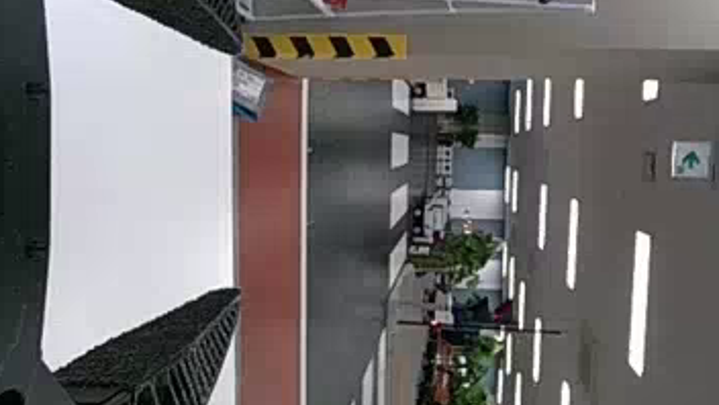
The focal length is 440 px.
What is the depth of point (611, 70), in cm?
236.0
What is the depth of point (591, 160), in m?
5.64
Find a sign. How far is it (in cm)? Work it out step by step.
Pixel: (693, 152)
Edges: (673, 160), (711, 160)
Apparent span = 711 − 673 = 38 px
True span ≈ 23.6 cm
Depth = focal length × true span ÷ apparent span = 440 × 23.6 ÷ 38 = 273.3 cm
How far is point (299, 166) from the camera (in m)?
3.04
